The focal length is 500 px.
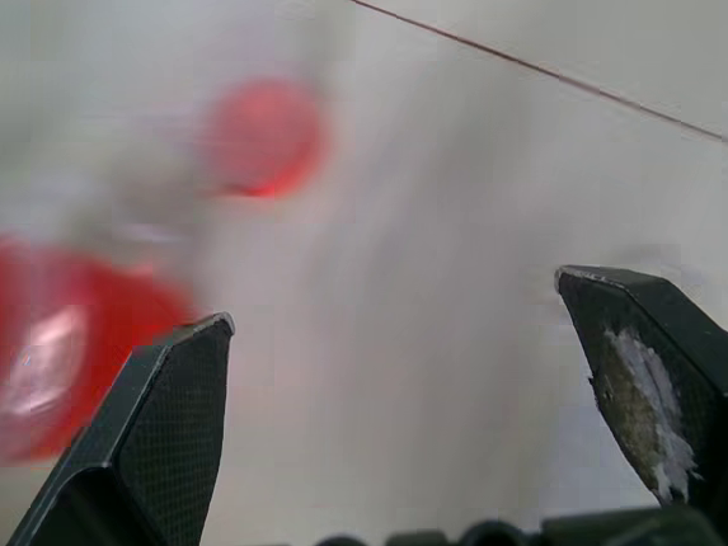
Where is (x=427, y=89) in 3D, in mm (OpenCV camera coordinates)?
(29, -84, 233)

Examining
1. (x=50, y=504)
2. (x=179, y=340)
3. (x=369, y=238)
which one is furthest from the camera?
(x=369, y=238)

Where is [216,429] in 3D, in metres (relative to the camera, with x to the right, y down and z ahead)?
(-0.027, 0.028, 0.089)

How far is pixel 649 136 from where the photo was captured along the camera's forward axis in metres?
0.213

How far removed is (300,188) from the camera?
231mm

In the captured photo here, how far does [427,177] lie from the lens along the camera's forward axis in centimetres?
22.1

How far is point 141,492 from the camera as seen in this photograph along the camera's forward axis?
6.2 cm

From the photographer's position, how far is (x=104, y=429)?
61 mm

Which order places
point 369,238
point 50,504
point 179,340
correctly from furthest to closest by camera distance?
1. point 369,238
2. point 179,340
3. point 50,504

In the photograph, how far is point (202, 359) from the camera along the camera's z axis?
0.283ft

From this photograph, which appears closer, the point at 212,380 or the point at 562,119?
the point at 212,380

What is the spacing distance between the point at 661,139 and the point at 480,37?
91 millimetres

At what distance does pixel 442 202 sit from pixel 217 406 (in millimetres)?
149

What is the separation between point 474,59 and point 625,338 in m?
0.191

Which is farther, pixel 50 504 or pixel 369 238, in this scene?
pixel 369 238

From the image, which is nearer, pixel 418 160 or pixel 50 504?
pixel 50 504

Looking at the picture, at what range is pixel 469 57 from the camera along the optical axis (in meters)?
0.234

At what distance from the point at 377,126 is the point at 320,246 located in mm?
62

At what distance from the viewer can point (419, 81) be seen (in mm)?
235

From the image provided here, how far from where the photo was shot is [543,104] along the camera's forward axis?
22.3cm

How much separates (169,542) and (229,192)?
0.192m

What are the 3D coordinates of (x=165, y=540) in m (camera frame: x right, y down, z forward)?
(-0.026, 0.036, 0.065)

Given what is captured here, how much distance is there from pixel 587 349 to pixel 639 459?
0.069 feet
